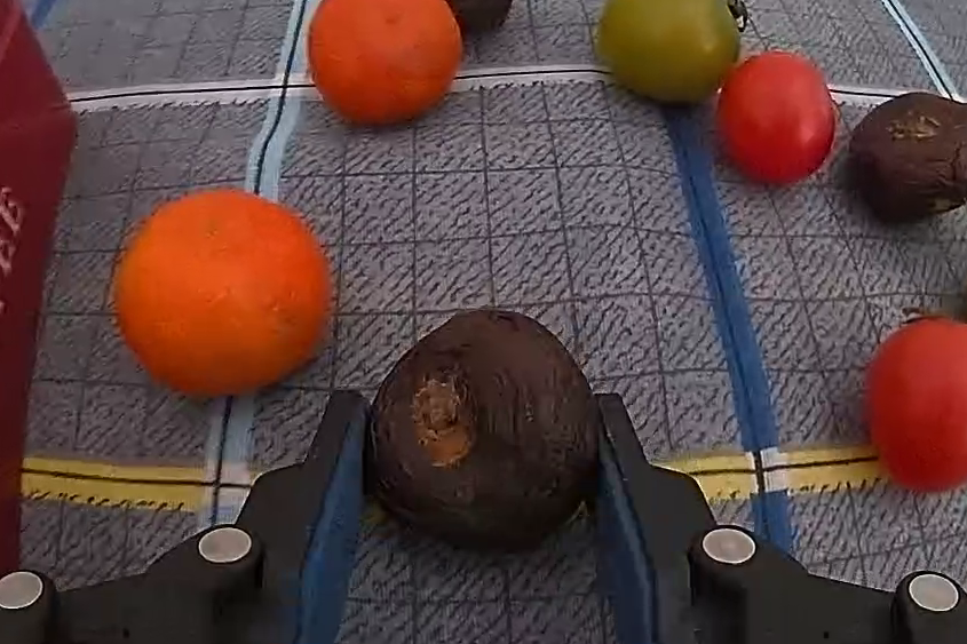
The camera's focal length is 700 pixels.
A grasp on the dark wrinkled fruit at (484,415) requires a jaw opening of about 3.4 cm.
From the dark wrinkled fruit at (484,415) to the green round fruit at (670,44) it is 10.3 cm.
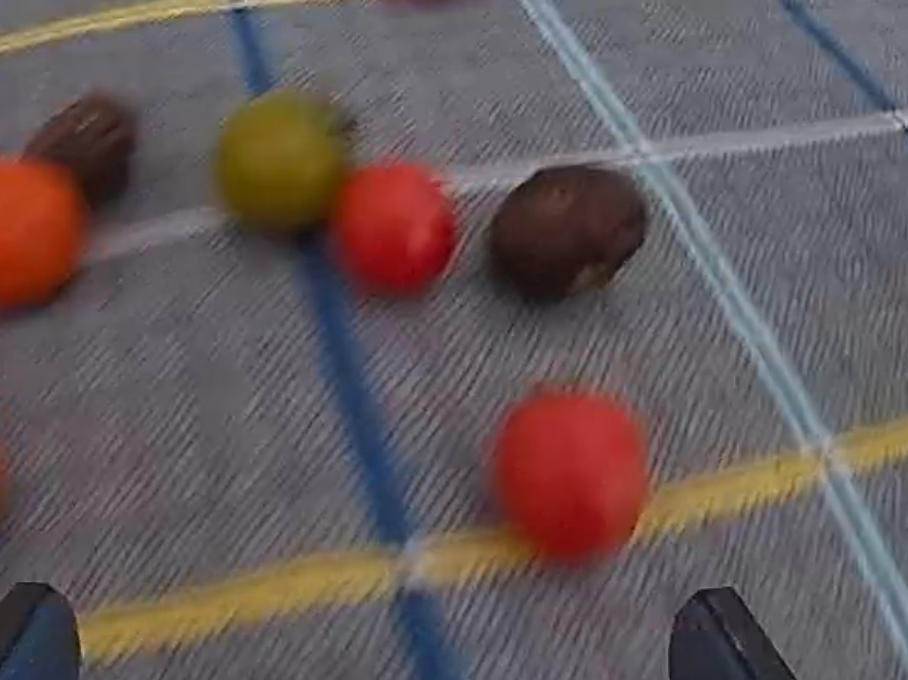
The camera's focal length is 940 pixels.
A grasp on the green round fruit at (277,153) requires a jaw opening of about 3.4 cm.
From the red tomato at (566,451) to the dark wrinkled fruit at (566,229) it is 6.2 cm.
